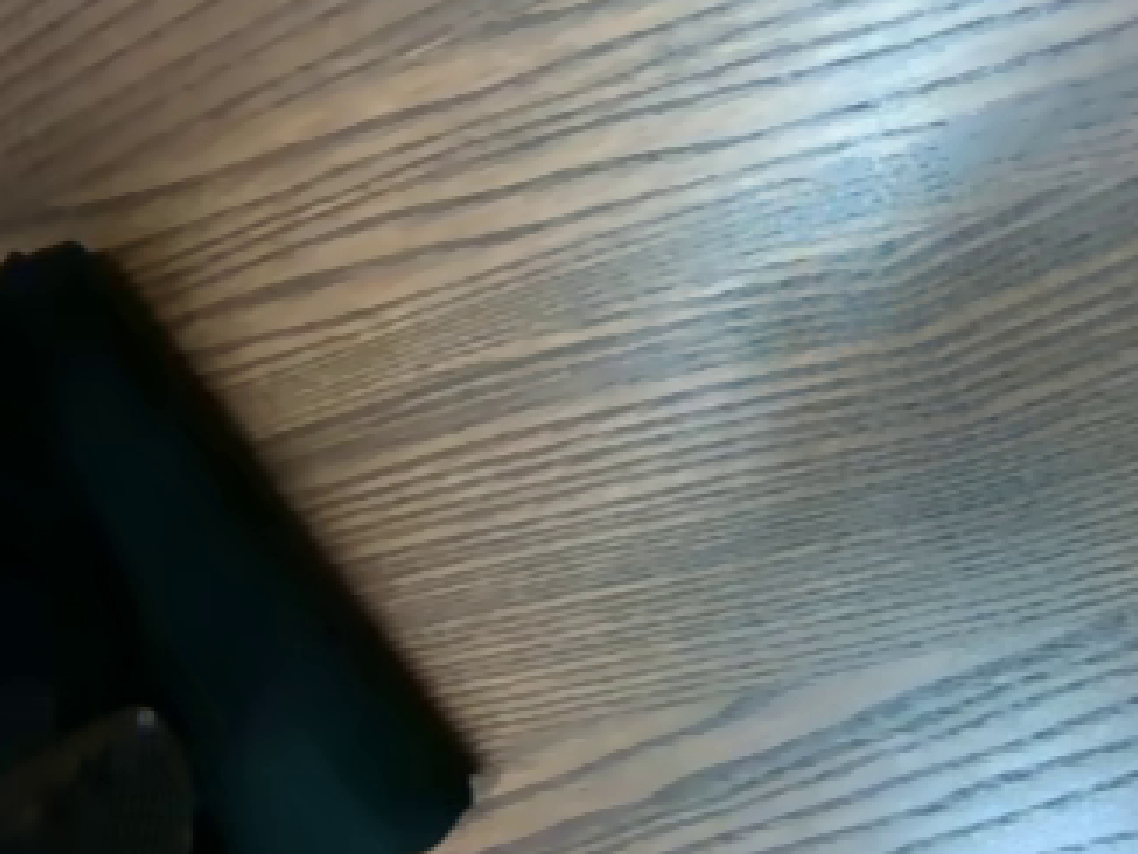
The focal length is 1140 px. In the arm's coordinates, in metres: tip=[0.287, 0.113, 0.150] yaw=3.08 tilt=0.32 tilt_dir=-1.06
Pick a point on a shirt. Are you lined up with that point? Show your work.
Shirt: at (131, 572)
Spot straight below the gripper: (847, 403)
Gap right in the image ≈ -0.166 m
Gap up in the image ≈ -0.044 m
Image right, in the arm's axes = (cos(yaw), sin(yaw)) = (cos(3.08), sin(3.08)) = (-0.998, 0.062)
Image up, in the arm's axes = (-sin(yaw), cos(yaw)) = (-0.062, -0.998)
Move = gap right · image right + gap up · image up = -0.166 · (-0.998, 0.062) + (-0.044) · (-0.062, -0.998) = (0.168, 0.034) m
Goal = tip + move = (0.287, 0.113) + (0.168, 0.034) = (0.455, 0.147) m
Distance to move = √(0.168² + 0.034²) = 0.171 m
Lined up (within 0.02 m)? 0.171 ≥ 0.02, so no
